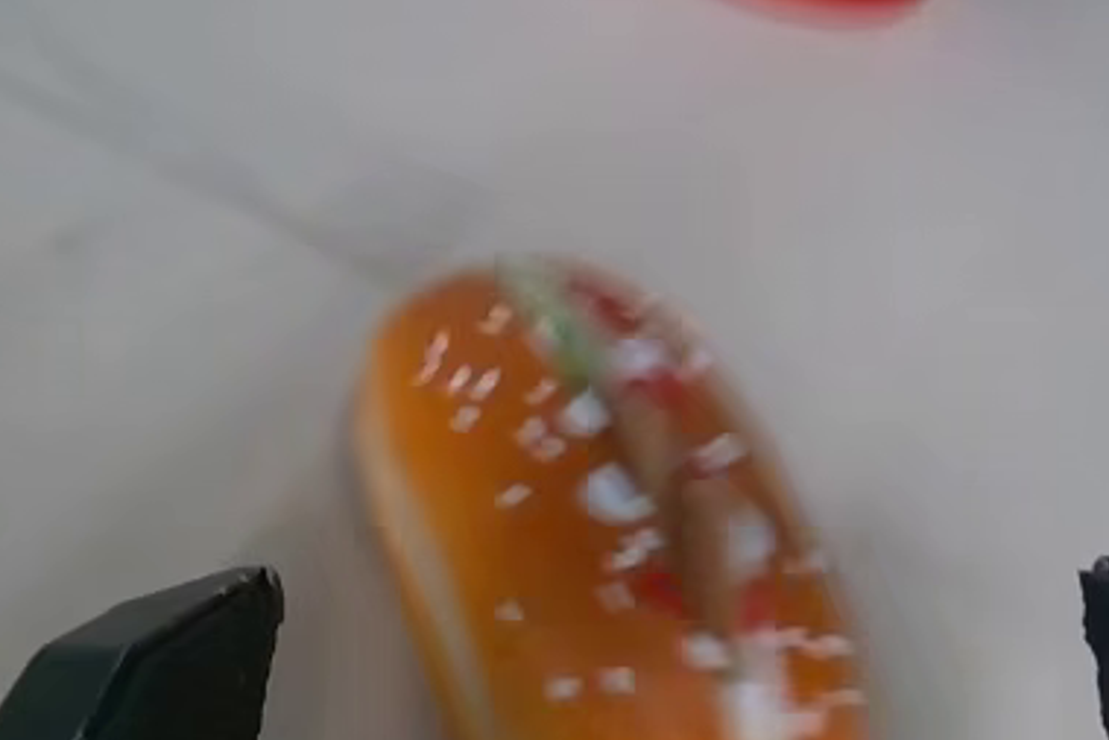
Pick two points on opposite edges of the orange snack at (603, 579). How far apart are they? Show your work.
Real size ~ 4.6 cm
Edge pixels: (419, 645), (796, 511)
Size in pixels = sqrt((796 - 419)**2 + (645 - 511)**2) = 400 px
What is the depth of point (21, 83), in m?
0.19
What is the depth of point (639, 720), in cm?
11.7
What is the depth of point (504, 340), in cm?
14.1
